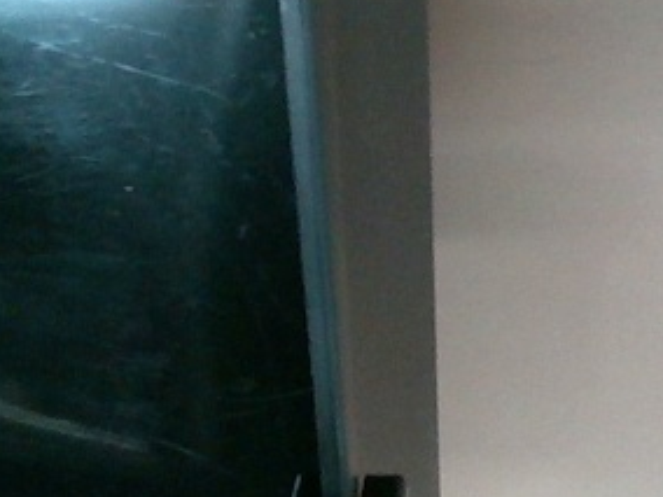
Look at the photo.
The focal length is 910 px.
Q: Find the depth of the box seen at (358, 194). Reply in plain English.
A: 0.142 meters, roughly.
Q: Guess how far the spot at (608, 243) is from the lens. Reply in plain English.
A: 0.317 meters, roughly.
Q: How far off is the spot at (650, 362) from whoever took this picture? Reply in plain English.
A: It's roughly 0.335 meters from the lens.
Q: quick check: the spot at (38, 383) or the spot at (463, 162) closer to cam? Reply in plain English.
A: The spot at (38, 383), I think.
